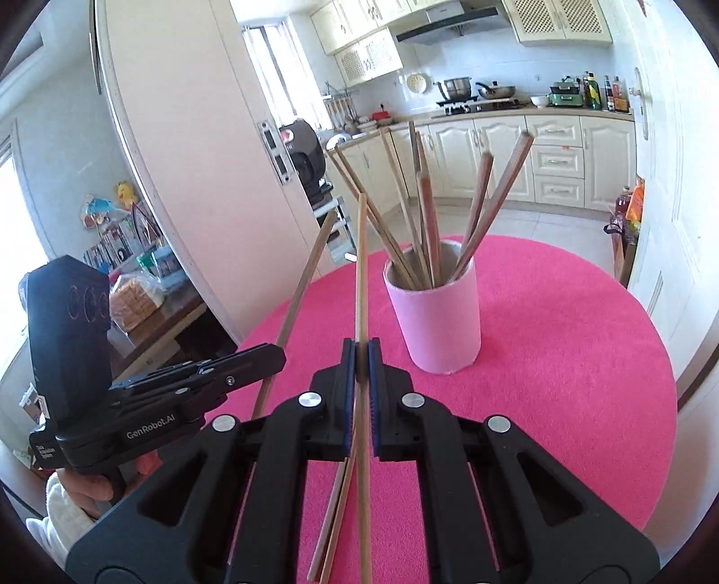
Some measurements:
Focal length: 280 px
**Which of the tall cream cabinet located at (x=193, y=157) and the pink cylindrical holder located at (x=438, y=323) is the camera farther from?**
tall cream cabinet

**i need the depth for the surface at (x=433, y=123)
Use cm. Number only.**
192.7

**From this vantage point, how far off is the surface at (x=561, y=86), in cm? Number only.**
117.0

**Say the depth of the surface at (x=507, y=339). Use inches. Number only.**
10.3

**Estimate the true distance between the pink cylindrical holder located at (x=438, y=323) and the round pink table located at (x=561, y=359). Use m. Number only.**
0.142

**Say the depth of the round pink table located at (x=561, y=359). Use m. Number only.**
0.213

